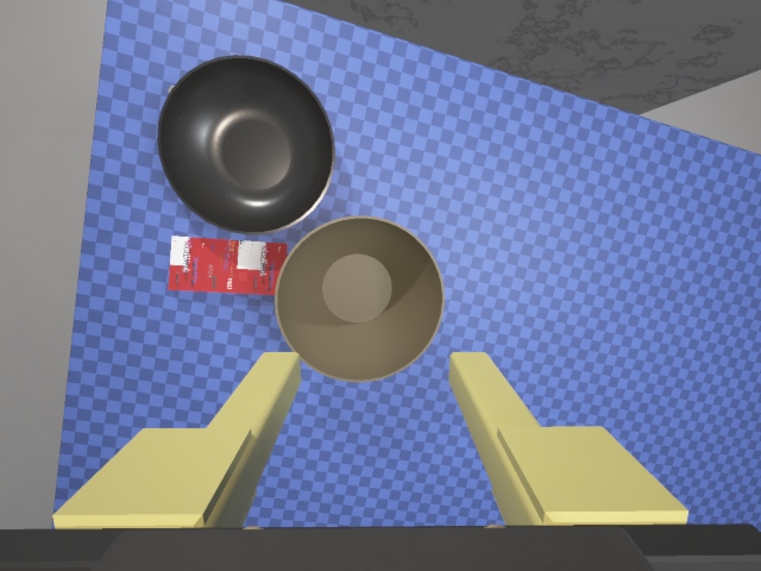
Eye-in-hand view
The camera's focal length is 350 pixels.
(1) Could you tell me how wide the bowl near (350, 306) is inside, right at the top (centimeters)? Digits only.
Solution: 18
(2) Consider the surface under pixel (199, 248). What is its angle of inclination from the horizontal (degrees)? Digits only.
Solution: 11
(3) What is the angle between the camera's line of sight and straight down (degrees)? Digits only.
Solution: 12
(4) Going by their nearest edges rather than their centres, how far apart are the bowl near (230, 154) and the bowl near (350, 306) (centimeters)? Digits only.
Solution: 3
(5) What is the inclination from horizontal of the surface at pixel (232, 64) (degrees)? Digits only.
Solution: 58
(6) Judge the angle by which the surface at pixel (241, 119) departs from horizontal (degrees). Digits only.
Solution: 2
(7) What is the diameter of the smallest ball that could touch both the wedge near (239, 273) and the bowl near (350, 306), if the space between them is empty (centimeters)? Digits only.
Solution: 3
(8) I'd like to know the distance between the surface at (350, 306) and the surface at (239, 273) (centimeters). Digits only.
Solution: 14
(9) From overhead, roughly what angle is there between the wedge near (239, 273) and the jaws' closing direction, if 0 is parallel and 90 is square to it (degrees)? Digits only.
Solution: 4
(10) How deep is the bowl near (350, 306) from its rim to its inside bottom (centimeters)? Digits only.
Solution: 8
